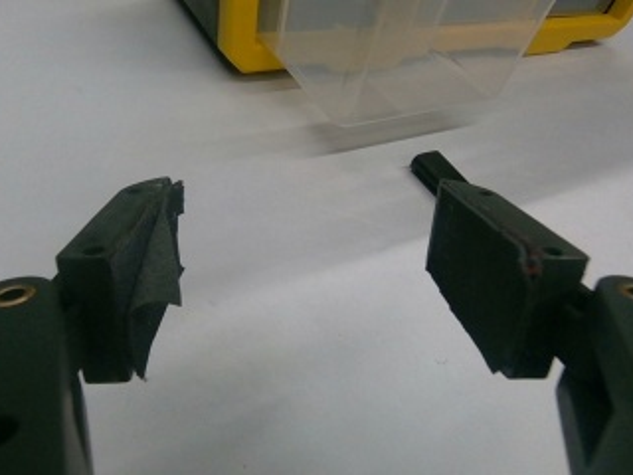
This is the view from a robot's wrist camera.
Between the black bar @ (436, 167) and the point at (180, 337), the more distant from the lens is the black bar @ (436, 167).
From the lens, the point at (420, 32) is about 0.189 m away.
The point at (527, 88) has a depth from the camera of 0.337 m.
The camera depth at the point at (24, 313) is 0.063 m.
The distance from the camera to the point at (273, 147) is 0.226 m.
The photo places the point at (103, 137) at a depth of 0.204 m.
The point at (297, 388) has a depth from the camera of 0.140 m.
